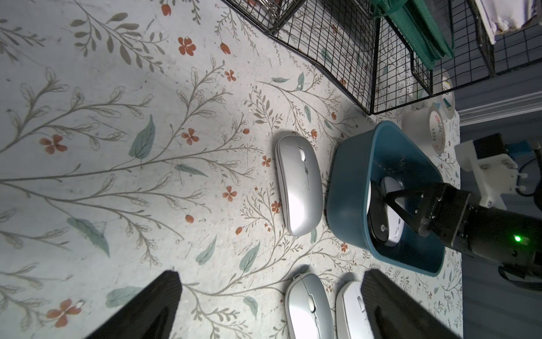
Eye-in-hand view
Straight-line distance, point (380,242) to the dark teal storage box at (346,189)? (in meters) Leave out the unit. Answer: 0.113
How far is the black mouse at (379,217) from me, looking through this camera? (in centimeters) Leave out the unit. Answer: 28.5
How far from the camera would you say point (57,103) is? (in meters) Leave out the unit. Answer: 0.129
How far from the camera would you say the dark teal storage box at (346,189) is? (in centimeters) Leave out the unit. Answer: 23.9
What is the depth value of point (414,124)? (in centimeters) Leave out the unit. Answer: 40.5
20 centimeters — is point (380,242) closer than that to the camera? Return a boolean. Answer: False
